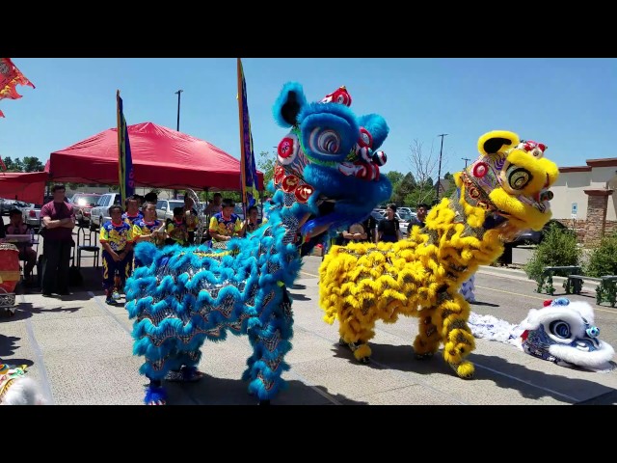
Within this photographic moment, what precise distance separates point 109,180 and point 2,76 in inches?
163

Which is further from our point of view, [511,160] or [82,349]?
[82,349]

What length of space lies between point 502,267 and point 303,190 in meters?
11.1

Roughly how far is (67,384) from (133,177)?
446cm

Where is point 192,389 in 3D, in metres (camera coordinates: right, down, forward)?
(-0.96, 1.30, 3.76)

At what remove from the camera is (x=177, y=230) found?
6996 millimetres

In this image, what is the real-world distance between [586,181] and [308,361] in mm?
21292

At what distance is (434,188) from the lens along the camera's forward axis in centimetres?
4381

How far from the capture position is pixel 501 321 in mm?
6023

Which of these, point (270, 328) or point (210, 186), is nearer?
point (270, 328)

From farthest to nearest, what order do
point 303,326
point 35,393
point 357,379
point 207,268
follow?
point 303,326 → point 357,379 → point 207,268 → point 35,393

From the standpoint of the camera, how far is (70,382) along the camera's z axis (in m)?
3.77

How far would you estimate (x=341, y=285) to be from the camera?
4496 mm

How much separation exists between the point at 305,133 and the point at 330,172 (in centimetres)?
30

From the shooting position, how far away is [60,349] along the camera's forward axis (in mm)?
4566

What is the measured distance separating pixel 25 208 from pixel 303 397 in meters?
28.7

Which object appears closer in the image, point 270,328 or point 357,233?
point 270,328

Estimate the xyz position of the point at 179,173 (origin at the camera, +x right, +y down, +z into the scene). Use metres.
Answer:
(-2.33, -1.06, 8.23)

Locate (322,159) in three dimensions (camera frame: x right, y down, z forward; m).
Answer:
(0.09, -0.48, 3.03)

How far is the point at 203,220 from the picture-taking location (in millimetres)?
6383

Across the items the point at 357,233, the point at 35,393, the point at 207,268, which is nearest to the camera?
the point at 35,393

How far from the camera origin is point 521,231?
13.2 ft

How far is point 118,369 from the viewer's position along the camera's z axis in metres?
4.10
